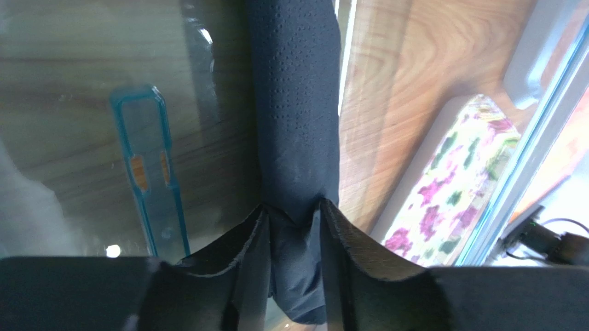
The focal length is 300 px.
> Along the approach axis only, how far from the fingertips to the paper napkin at x=294, y=96?
0.7 cm
> The paper napkin at x=294, y=96, left or right of the fingertips, and how much?
0.1 cm left
